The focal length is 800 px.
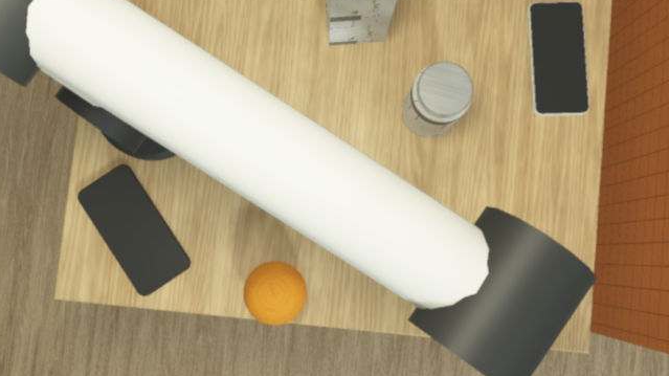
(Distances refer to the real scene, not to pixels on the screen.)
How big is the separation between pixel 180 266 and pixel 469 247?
483mm

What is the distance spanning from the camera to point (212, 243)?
995 mm

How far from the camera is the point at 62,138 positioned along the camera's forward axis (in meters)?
1.879

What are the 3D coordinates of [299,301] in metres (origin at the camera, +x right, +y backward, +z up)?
(-0.040, -0.936, -0.132)

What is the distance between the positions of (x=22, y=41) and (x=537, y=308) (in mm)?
421

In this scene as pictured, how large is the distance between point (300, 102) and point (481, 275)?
18.68 inches

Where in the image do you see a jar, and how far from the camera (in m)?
(437, 98), 0.869 m

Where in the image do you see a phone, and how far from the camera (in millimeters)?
(558, 59), 1015 millimeters

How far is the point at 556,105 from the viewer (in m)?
1.010

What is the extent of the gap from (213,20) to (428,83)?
0.315 meters

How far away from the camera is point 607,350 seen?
6.112 feet

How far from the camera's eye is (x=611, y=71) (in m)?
1.612

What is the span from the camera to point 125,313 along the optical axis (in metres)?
1.849

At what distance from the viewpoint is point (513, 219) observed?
0.607 meters

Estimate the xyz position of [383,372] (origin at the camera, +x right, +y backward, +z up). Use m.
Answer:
(0.113, -1.849, -0.424)

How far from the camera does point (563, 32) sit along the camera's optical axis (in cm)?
101.8
